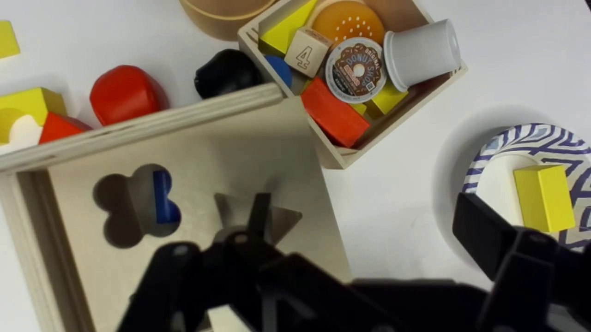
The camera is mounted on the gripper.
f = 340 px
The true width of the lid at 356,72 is two inches.
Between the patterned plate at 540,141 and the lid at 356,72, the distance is eight inches.
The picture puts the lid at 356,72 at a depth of ten inches.
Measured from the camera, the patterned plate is thirteen inches away.
